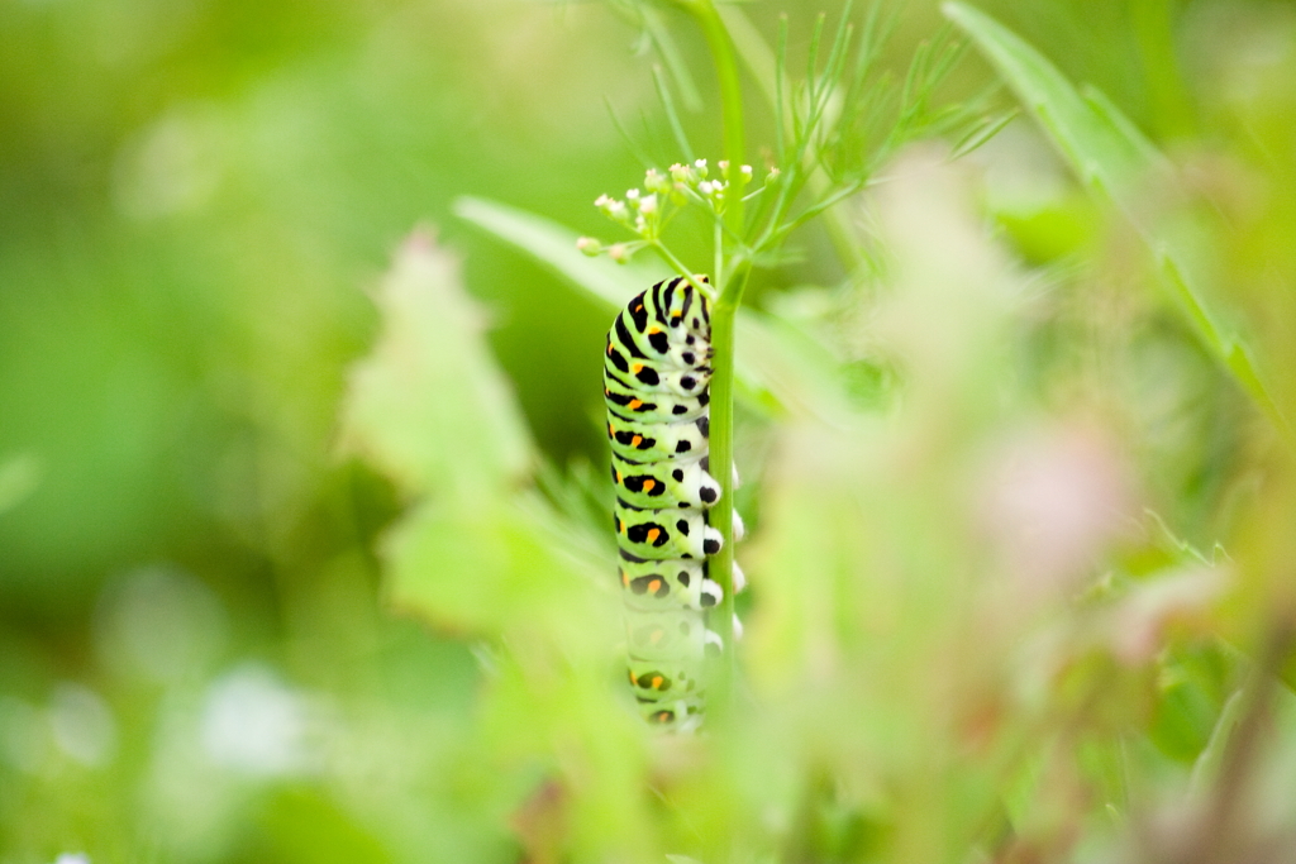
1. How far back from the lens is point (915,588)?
around 7.8 centimeters
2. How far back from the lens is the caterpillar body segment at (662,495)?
around 15.4 centimeters
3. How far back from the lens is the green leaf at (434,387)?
around 10.5 centimeters
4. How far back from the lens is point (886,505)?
around 7.7 centimeters
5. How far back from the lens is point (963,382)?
around 7.4 centimeters
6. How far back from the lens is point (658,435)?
around 15.3 centimeters
